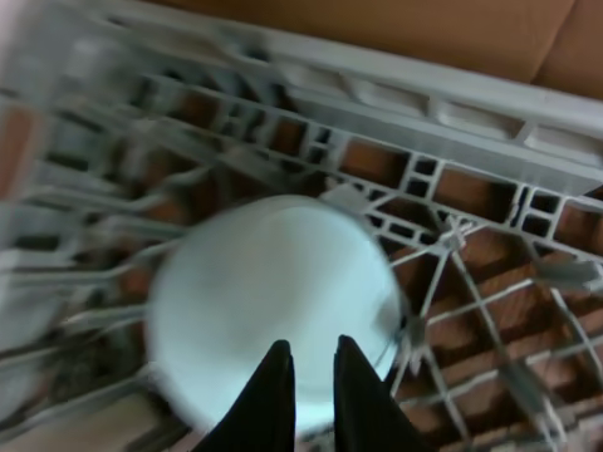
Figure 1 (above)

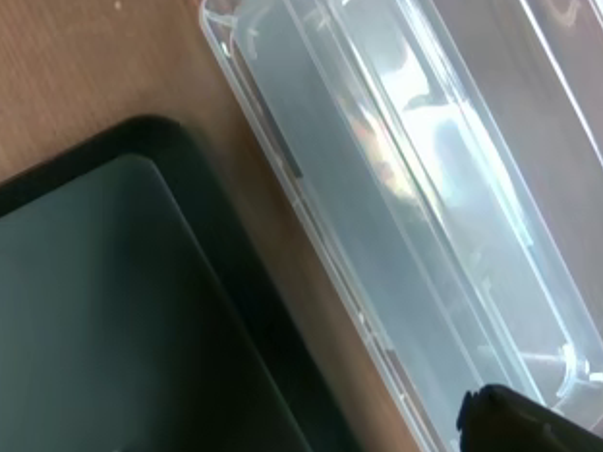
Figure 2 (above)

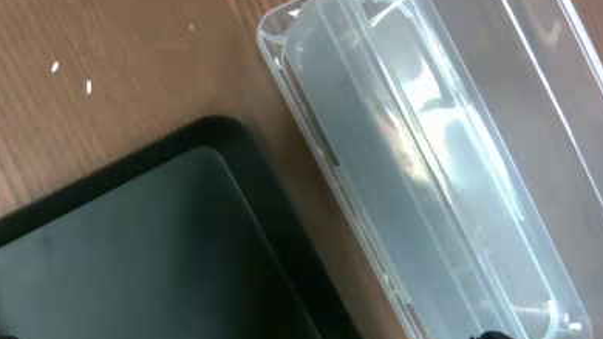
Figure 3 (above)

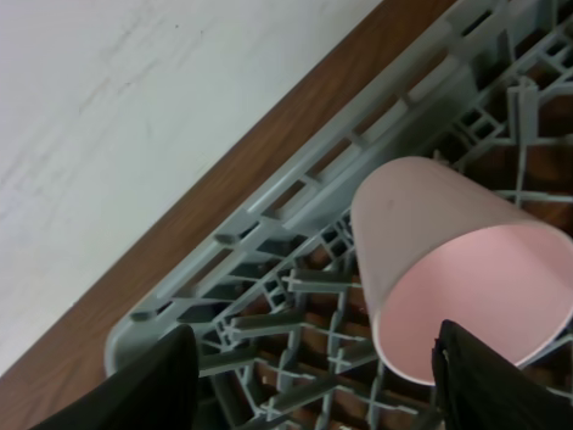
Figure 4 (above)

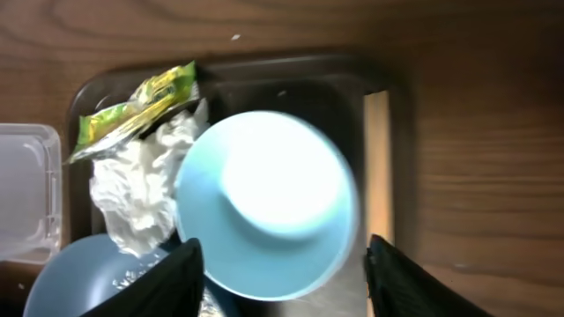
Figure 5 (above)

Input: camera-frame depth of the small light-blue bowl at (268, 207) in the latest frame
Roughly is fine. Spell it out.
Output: Twenty-three centimetres.
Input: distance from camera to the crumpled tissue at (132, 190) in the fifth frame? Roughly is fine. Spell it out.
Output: Twenty-one centimetres.
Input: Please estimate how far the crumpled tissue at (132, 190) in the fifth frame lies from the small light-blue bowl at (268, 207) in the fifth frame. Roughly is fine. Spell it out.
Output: Ten centimetres.
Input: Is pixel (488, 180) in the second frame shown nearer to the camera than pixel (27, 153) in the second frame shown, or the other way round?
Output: Pixel (27, 153) in the second frame shown.
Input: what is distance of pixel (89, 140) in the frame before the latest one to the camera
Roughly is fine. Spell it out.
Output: Thirty-three centimetres.
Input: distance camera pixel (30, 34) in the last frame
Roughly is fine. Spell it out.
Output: Thirty centimetres.
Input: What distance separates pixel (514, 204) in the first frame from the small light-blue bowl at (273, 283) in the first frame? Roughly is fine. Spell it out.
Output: Fourteen centimetres.
